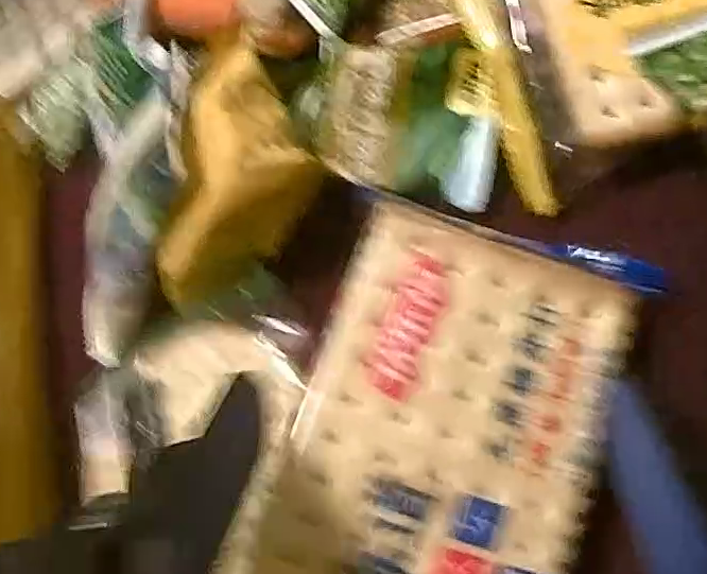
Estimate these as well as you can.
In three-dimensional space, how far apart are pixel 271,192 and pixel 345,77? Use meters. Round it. 0.04
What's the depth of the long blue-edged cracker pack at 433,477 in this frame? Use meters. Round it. 0.11
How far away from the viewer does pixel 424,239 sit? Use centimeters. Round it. 13
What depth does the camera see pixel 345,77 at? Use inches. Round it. 7
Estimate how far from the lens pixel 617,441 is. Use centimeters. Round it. 11
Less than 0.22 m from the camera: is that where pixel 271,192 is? yes
